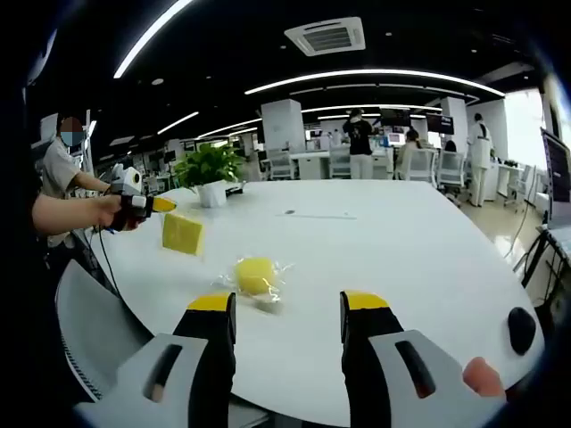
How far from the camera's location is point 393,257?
0.366 meters

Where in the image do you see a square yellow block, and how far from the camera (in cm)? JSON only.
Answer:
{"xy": [182, 233], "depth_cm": 32.1}

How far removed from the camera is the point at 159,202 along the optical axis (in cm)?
32.0

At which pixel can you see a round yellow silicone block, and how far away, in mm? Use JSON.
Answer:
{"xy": [255, 275], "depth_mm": 323}

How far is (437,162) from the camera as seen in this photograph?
2013 millimetres

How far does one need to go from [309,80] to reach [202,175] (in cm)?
468.2

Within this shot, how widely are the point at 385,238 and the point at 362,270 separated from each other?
15.0 centimetres

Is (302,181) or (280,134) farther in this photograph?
(280,134)

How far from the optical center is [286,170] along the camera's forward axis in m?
3.473

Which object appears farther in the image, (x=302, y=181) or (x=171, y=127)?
(x=171, y=127)

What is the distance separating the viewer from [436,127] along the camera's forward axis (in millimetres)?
2313

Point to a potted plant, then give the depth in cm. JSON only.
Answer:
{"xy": [207, 170], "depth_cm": 81.7}

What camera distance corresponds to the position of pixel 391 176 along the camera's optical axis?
2.970 m

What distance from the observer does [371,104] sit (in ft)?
16.911

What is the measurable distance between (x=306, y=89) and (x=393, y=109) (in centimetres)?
296.6

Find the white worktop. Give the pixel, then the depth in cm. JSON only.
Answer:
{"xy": [419, 258], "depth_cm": 33.8}

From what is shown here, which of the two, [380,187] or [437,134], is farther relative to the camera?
[437,134]

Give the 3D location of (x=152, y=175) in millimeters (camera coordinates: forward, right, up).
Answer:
(4852, -4321, 1144)

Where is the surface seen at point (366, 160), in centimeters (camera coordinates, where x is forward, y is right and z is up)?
(263.2, 120.9, 77.6)

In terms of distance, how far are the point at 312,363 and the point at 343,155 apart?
10.863ft

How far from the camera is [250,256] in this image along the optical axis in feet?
1.502
